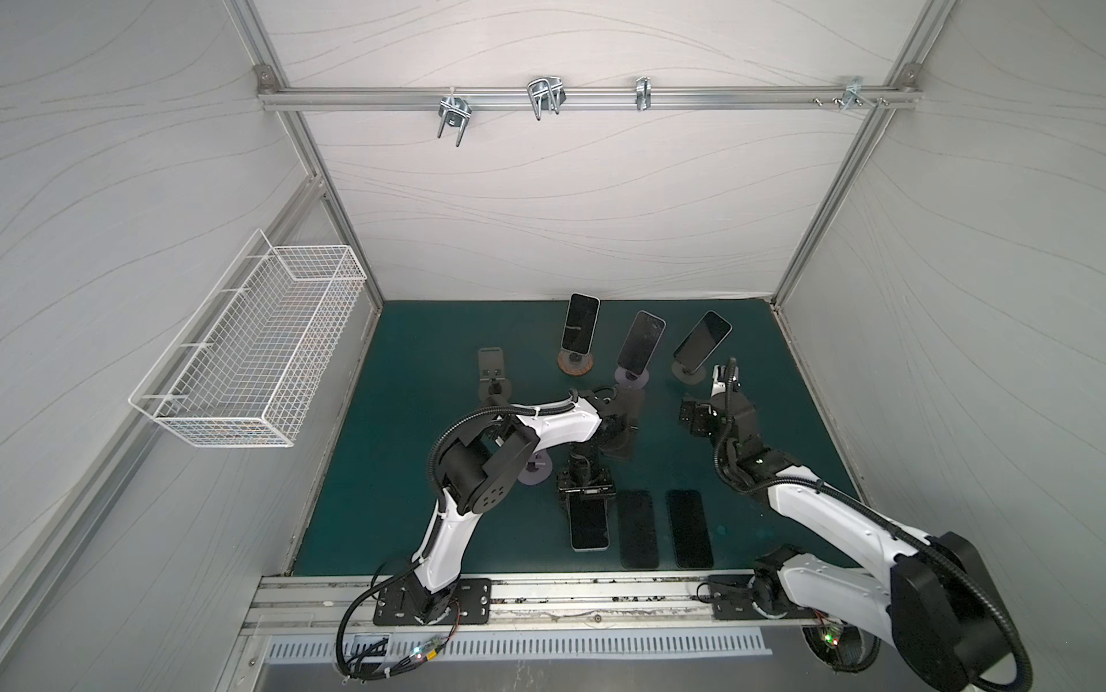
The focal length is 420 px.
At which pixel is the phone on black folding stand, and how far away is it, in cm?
(692, 538), 82.2 cm
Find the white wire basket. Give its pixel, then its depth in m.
(247, 375), 0.691 m
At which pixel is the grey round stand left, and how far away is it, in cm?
(494, 390), 105.8 cm
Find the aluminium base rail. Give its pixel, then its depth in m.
(284, 604), 0.763 m
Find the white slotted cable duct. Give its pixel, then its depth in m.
(731, 644), 0.714 m
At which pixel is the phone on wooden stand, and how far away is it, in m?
(586, 307), 1.008 m
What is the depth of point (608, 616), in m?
0.740
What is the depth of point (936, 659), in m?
0.420
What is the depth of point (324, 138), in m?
0.912
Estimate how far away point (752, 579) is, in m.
0.771
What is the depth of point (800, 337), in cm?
122.0
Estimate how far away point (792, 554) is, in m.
0.667
